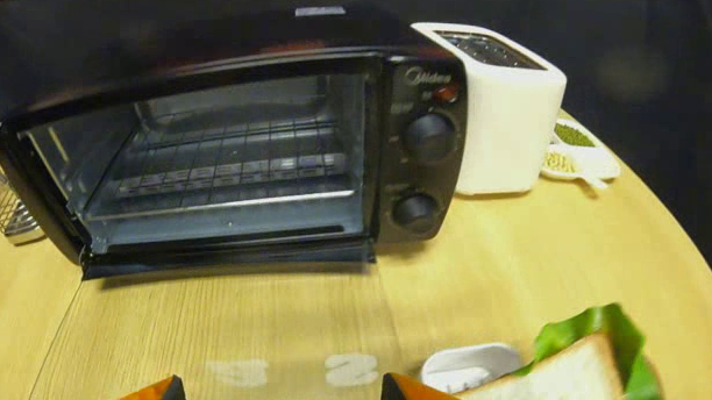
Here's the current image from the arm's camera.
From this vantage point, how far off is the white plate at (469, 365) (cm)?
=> Approx. 21.9 cm.
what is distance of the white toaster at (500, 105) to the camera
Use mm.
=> Approx. 327 mm.
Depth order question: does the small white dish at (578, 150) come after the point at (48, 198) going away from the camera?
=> Yes.
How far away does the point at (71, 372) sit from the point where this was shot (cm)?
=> Approx. 20.5 cm.
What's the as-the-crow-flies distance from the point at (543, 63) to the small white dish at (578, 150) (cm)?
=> Approx. 18.3 cm.
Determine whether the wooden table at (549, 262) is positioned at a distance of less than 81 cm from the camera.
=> Yes.
